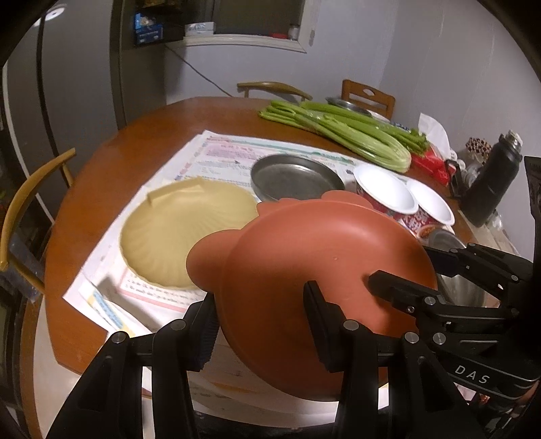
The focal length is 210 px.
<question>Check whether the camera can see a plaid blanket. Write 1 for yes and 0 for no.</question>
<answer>0</answer>
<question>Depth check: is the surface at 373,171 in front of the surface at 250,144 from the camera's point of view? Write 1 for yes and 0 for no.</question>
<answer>1</answer>
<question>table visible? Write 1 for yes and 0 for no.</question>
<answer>1</answer>
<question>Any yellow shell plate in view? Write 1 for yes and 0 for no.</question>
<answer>1</answer>
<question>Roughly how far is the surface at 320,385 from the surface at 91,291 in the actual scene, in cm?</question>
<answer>About 19.3 centimetres.</answer>
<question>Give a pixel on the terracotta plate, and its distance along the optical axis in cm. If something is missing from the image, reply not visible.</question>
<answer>324,270, 14.4 centimetres</answer>
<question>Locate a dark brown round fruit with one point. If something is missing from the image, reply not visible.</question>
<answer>not visible</answer>
